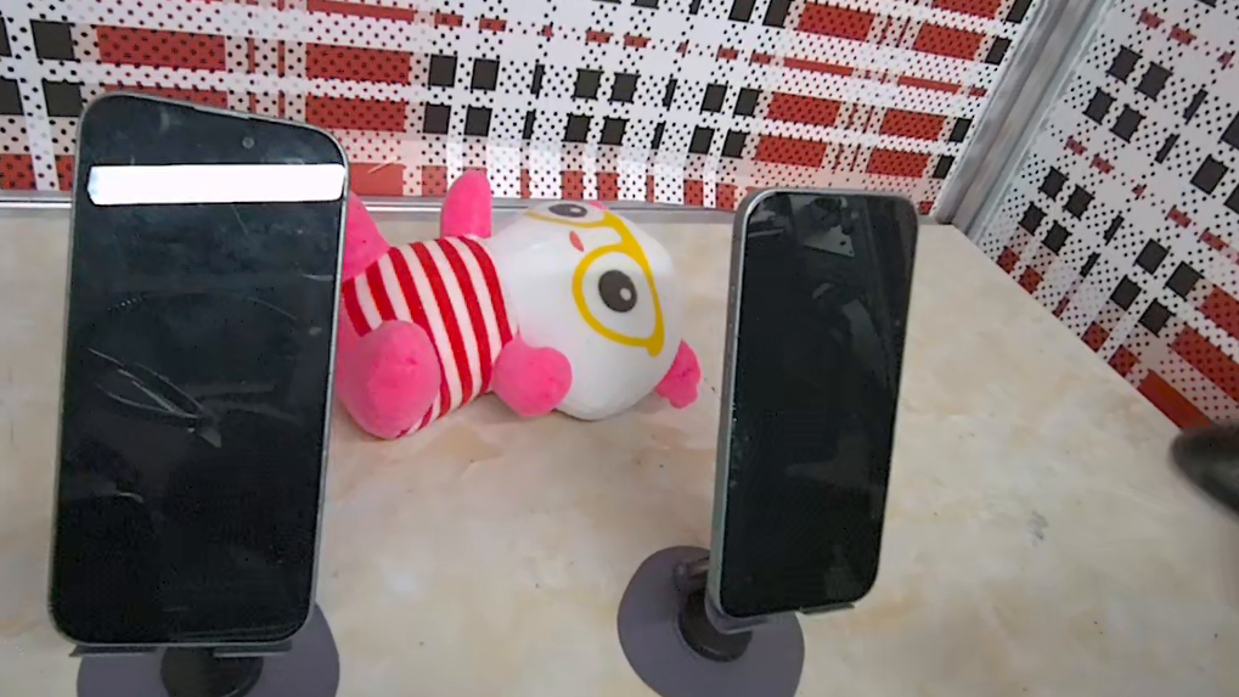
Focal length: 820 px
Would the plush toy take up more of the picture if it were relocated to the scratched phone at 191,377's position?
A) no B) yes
B
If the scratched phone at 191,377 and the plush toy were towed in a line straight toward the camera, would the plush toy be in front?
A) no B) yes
A
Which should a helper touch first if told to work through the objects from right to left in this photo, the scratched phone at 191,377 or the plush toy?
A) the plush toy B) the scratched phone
A
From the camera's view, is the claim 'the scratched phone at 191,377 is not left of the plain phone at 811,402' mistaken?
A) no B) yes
B
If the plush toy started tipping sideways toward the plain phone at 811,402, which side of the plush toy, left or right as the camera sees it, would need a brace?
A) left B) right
B
